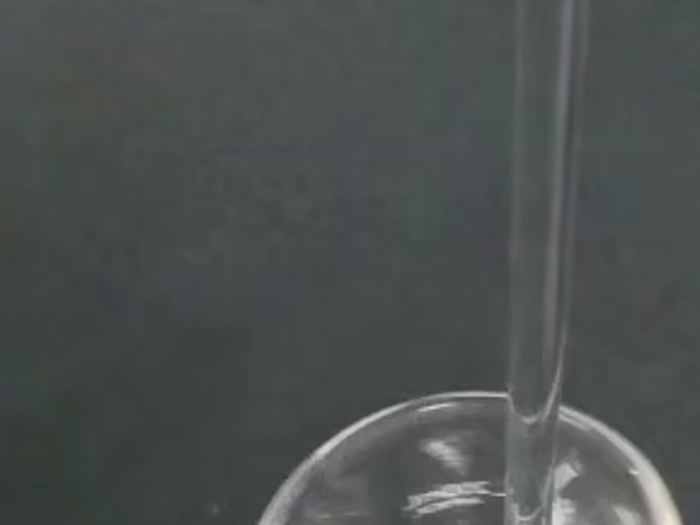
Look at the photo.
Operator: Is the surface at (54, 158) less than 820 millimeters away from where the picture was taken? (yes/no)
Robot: Yes.
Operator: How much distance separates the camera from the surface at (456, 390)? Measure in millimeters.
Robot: 365
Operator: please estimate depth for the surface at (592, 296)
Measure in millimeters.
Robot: 378
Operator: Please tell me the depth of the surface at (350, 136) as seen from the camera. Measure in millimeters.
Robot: 429
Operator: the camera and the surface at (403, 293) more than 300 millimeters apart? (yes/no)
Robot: Yes.
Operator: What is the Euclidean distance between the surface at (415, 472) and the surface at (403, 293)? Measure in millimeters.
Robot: 140
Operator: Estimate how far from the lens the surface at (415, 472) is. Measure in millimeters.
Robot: 250
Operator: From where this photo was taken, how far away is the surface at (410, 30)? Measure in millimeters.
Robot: 457
